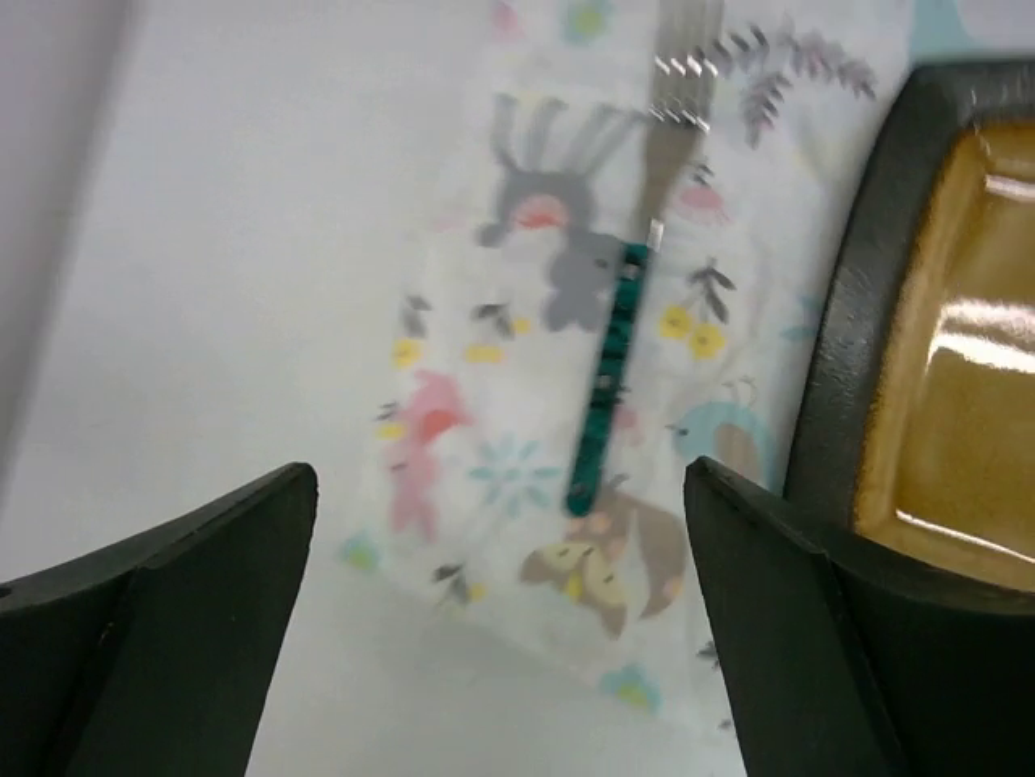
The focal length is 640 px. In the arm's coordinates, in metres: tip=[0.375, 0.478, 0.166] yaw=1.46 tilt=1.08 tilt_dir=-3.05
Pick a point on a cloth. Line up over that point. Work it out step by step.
Cloth: at (461, 518)
Where the gripper would land: (621, 486)
Offset right in the picture ≈ -0.073 m
Offset up in the picture ≈ -0.012 m
Picture right, in the arm's axes = (cos(yaw), sin(yaw)) = (cos(1.46), sin(1.46)) = (0.111, 0.994)
Picture up, in the arm's axes = (-sin(yaw), cos(yaw)) = (-0.994, 0.111)
Move = offset right × picture right + offset up × picture up = -0.073 × (0.111, 0.994) + (-0.012) × (-0.994, 0.111) = (0.004, -0.074) m
Goal = tip + move = (0.375, 0.478) + (0.004, -0.074) = (0.379, 0.404) m
Length of the move = √(0.004² + (-0.074)²) = 0.074 m
Lined up already (within 0.02 m)? 0.074 ≥ 0.02, so no
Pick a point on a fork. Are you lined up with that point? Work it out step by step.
Fork: at (691, 23)
Where the gripper would land: (621, 486)
Offset right in the picture ≈ 0.042 m
Offset up in the picture ≈ 0.193 m
Picture right, in the arm's axes = (cos(yaw), sin(yaw)) = (cos(1.46), sin(1.46)) = (0.111, 0.994)
Picture up, in the arm's axes = (-sin(yaw), cos(yaw)) = (-0.994, 0.111)
Move = offset right × picture right + offset up × picture up = 0.042 × (0.111, 0.994) + 0.193 × (-0.994, 0.111) = (-0.187, 0.063) m
Goal = tip + move = (0.375, 0.478) + (-0.187, 0.063) = (0.188, 0.541) m
Length of the move = √((-0.187)² + 0.063²) = 0.197 m
Lined up (within 0.02 m)? 0.197 ≥ 0.02, so no
